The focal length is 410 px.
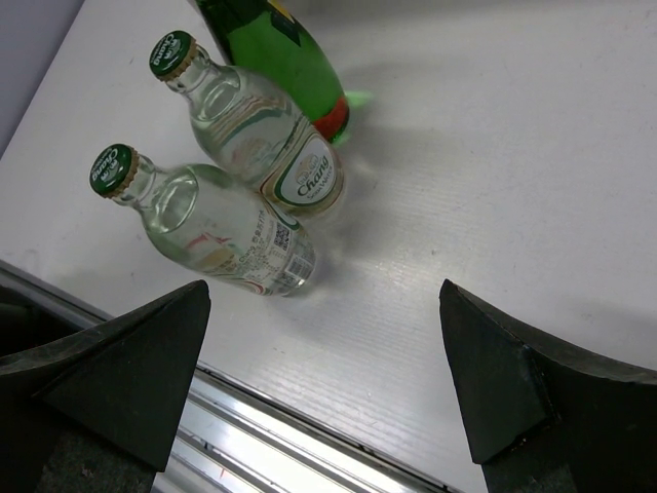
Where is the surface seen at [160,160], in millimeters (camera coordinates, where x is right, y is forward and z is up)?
(-197, 447, 93)

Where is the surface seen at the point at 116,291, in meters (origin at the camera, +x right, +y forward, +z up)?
(-0.227, 0.412, -0.048)

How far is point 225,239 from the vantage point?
221 millimetres

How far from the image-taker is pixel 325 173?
0.29 meters

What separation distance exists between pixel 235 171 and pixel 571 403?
0.22 m

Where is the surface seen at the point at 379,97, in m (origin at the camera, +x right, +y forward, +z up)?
(0.036, 0.347, 0.127)

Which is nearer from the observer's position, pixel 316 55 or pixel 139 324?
pixel 139 324

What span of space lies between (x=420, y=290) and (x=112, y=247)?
34.3 centimetres

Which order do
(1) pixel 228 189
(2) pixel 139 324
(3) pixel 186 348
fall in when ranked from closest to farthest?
(2) pixel 139 324, (3) pixel 186 348, (1) pixel 228 189

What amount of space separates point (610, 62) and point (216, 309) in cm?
35.2

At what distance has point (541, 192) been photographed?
265mm

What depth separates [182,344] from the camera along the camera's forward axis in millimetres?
125

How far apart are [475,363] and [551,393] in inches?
1.56

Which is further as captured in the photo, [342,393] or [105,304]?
[105,304]

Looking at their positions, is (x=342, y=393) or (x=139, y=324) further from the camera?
(x=342, y=393)

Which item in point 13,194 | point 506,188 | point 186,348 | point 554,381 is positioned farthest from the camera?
point 13,194

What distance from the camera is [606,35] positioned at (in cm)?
27.9

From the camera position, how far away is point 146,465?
0.10 m

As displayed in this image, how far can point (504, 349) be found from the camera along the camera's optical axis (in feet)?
0.30

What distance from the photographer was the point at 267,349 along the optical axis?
31.6 centimetres

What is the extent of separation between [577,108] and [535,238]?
0.10 metres

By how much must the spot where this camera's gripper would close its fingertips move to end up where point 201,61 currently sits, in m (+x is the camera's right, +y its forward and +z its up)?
(-0.064, 0.057, 0.113)

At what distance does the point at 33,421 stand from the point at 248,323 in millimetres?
269

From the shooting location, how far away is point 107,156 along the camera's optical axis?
19.1 centimetres

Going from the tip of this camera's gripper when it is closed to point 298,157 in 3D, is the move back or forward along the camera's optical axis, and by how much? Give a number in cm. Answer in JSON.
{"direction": "forward", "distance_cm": 11.5}

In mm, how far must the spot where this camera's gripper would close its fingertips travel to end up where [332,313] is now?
156

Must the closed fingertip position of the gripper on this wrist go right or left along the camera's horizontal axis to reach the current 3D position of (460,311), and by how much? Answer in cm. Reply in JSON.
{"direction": "right", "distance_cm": 4.4}
